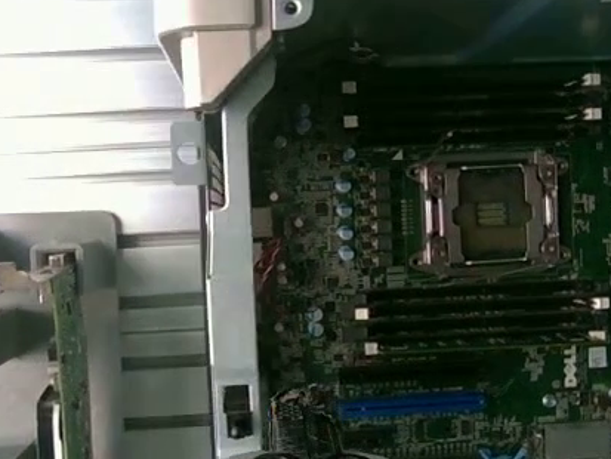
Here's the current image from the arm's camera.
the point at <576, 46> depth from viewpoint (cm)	34
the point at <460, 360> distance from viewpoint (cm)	37
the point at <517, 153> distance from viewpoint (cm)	37
